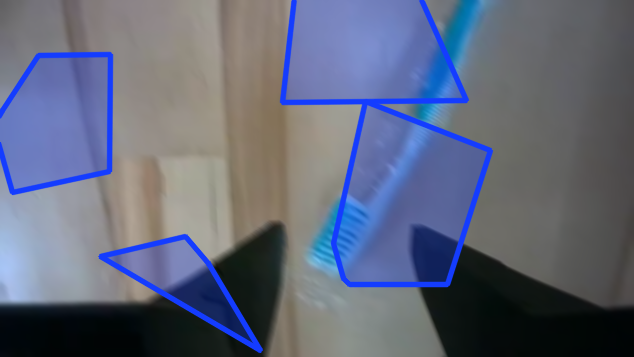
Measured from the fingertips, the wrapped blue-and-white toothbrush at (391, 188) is 0.02 m away.
